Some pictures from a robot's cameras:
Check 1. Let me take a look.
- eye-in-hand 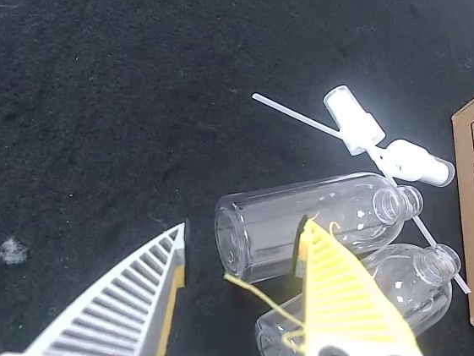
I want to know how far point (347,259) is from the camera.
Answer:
About 4.6 inches
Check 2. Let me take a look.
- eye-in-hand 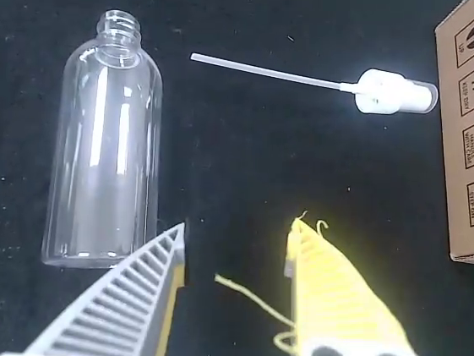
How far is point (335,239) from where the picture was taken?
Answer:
About 7.8 inches
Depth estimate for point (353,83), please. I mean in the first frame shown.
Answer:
About 11.0 inches
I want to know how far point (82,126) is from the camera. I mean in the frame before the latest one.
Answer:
About 8.1 inches
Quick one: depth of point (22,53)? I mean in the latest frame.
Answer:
About 7.5 inches
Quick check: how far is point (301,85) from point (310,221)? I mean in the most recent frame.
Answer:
About 3.1 inches
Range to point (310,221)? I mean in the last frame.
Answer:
About 7.8 inches
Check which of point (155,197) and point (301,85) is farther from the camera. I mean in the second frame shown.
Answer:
Point (301,85)
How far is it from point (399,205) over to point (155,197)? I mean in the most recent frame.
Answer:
About 5.2 inches
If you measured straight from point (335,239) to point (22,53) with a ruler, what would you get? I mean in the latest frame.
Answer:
About 7.2 inches
